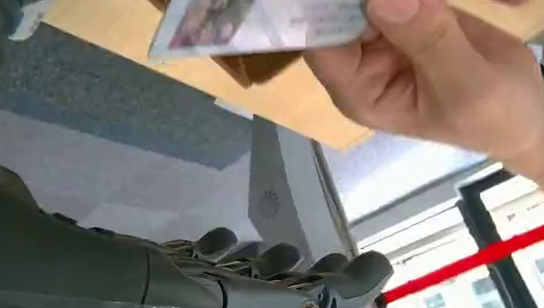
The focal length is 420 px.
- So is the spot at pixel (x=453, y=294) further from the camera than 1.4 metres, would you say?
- Yes.
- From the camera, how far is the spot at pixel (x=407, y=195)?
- 3.63 metres.
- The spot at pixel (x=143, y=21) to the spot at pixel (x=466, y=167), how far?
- 3.43 metres.
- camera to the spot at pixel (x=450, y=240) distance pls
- 3.64 metres.
